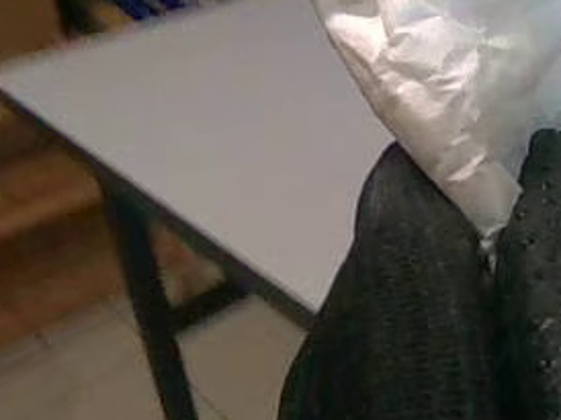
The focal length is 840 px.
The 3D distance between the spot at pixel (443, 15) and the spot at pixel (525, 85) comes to 0.5in.
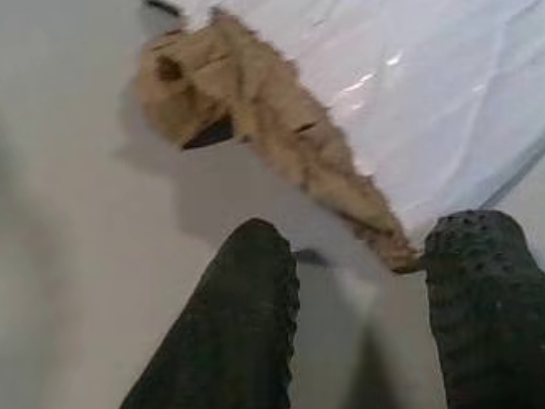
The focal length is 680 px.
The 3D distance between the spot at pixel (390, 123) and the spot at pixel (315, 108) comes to 0.5in.
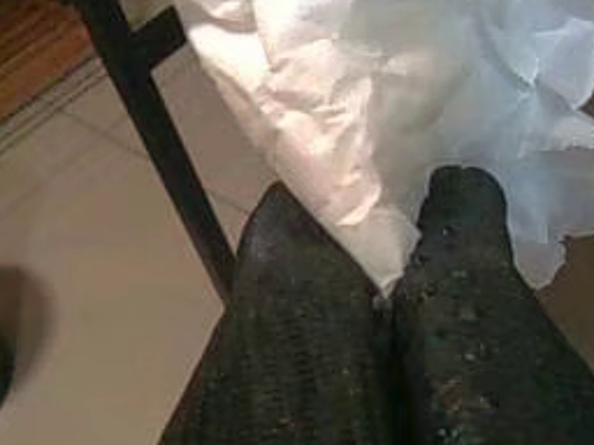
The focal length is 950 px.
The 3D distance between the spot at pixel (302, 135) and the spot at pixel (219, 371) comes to 0.9in.
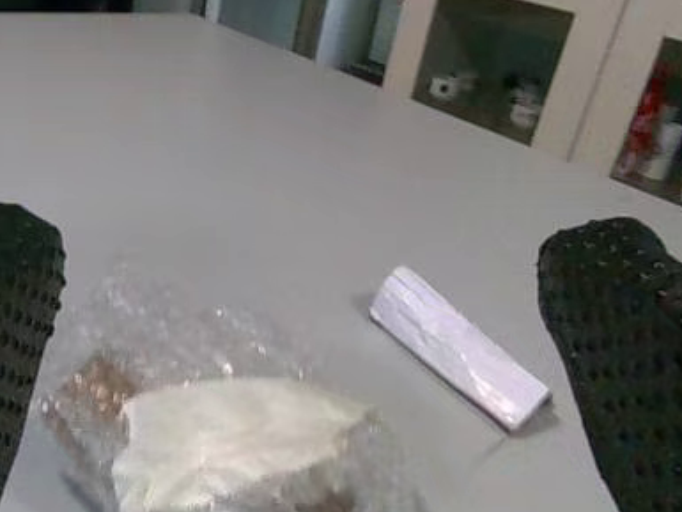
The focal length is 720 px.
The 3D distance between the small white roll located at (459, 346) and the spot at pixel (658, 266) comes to 10.6in.
